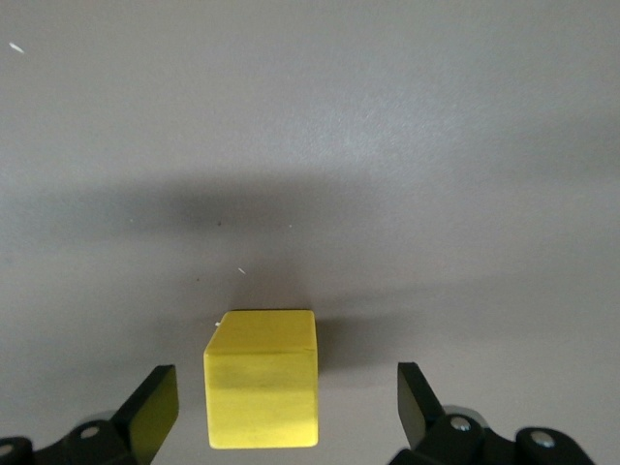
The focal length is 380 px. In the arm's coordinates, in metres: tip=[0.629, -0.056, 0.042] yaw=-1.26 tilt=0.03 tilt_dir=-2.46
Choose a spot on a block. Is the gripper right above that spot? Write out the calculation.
Block: pixel (262, 365)
Where the gripper would land: (287, 369)
Error right in the picture ≈ -0.012 m
Error up in the picture ≈ 0.003 m
Picture right, in the arm's axes = (cos(yaw), sin(yaw)) = (cos(-1.26), sin(-1.26)) = (0.306, -0.952)
Picture up, in the arm's axes = (-sin(yaw), cos(yaw)) = (0.952, 0.306)
Move = error right · picture right + error up · picture up = -0.012 · (0.306, -0.952) + 0.003 · (0.952, 0.306) = (-0.001, 0.012) m
Goal = tip + move = (0.629, -0.056) + (-0.001, 0.012) = (0.628, -0.044) m
Length of the move = √((-0.001)² + 0.012²) = 0.012 m
Lined up (within 0.02 m)? 0.012 < 0.02, so yes
